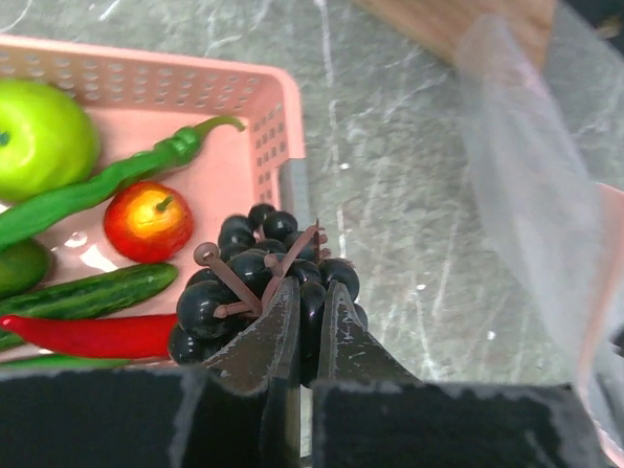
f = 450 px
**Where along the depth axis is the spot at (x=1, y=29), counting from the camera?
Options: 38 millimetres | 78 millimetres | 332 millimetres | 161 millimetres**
332 millimetres

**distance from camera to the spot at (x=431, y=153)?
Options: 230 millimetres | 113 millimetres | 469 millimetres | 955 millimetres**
469 millimetres

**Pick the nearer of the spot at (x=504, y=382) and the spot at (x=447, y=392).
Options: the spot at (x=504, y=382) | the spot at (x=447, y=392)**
the spot at (x=447, y=392)

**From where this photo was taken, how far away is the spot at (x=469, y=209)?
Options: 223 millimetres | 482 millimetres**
482 millimetres

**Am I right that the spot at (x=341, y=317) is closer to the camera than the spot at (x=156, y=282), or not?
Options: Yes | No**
Yes

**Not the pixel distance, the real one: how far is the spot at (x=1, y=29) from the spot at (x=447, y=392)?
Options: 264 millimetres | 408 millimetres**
408 millimetres

